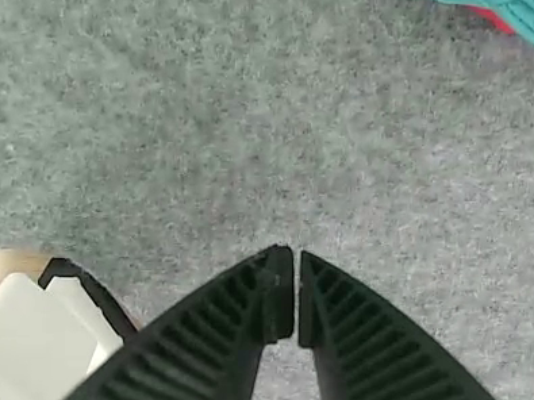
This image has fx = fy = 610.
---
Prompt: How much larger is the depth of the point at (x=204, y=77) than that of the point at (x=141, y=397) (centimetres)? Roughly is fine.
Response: 13 cm more distance.

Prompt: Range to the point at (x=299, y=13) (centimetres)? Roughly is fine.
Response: It's 21 cm away.

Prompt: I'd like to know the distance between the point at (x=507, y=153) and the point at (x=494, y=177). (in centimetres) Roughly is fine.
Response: The distance is about 1 cm.

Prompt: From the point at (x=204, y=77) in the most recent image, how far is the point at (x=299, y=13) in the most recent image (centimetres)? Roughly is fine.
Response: I'd say 4 cm.

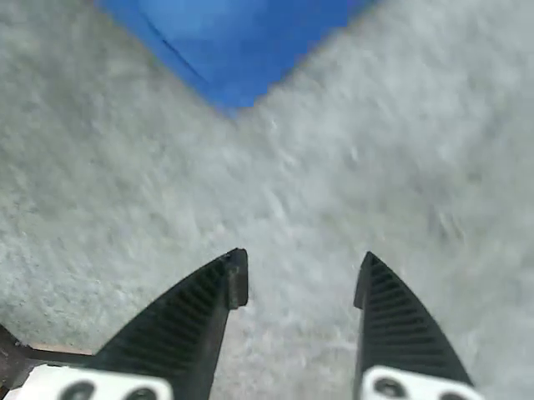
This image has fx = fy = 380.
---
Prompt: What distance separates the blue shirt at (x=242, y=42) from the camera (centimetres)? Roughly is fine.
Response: It's about 14 cm away.

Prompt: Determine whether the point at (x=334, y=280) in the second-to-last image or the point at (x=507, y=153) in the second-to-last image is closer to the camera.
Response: It's the point at (x=334, y=280) in the second-to-last image.

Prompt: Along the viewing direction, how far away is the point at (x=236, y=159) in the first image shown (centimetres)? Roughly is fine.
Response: It's 24 cm away.

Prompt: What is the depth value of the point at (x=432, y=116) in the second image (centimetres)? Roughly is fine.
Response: I'd say 15 cm.

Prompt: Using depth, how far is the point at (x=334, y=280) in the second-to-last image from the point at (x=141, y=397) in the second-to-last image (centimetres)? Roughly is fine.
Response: Roughly 5 cm.

